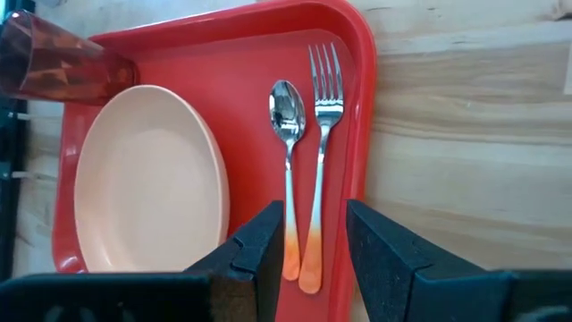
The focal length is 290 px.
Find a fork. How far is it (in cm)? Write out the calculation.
Pixel: (328, 97)
Edges: (317, 292), (327, 52)
Size in pixels = √((327 - 317)² + (292 - 52)²) = 240 px
Real size ≈ 20.6 cm
Distance from the camera = focal length × real size / size in pixels = 290 × 20.6 / 240 = 24.9 cm
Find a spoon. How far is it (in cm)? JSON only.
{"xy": [287, 105], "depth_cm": 26.2}
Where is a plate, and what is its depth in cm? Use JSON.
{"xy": [152, 189], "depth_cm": 34.4}
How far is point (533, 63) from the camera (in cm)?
18.4
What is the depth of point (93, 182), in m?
0.370
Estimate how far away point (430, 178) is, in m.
0.210
